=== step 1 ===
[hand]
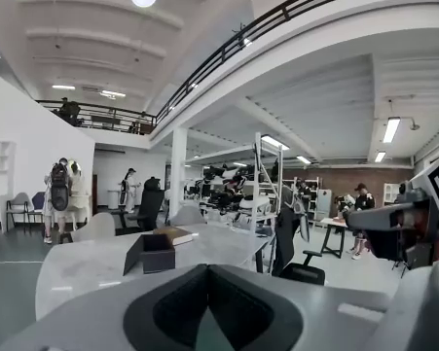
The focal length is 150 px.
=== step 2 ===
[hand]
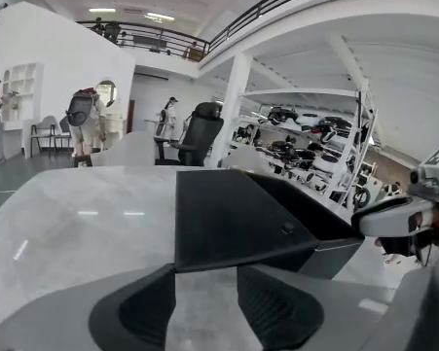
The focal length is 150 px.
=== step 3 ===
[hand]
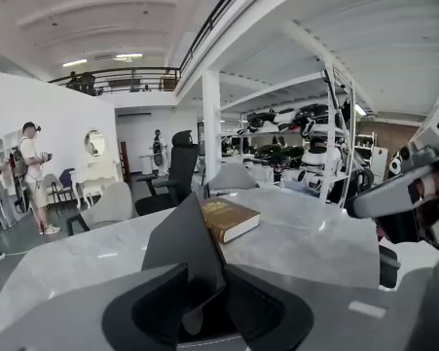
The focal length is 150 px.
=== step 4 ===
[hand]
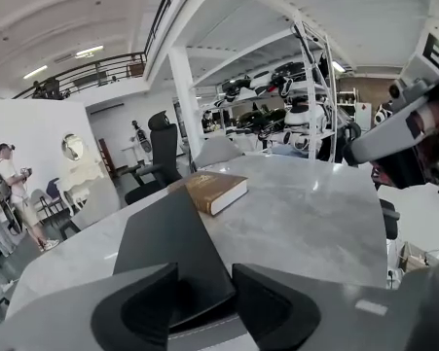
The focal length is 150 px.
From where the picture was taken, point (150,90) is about 13.7 feet away.
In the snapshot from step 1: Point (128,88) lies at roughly 21.0 feet from the camera.
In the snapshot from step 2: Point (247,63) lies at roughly 8.0 feet from the camera.
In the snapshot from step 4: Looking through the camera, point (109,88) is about 10.9 feet away.
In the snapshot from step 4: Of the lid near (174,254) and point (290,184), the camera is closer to the lid near (174,254).
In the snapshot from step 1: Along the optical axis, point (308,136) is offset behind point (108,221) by 9.5 feet.
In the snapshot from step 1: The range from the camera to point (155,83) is 19.0 feet.
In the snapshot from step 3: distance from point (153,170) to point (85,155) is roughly 9.3 feet
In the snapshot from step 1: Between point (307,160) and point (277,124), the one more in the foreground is point (277,124).
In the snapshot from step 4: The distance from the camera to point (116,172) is 13.3 feet.
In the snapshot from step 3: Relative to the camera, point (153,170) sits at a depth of 17.1 feet.
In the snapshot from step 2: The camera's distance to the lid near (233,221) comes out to 0.4 feet.
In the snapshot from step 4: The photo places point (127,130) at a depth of 14.8 feet.
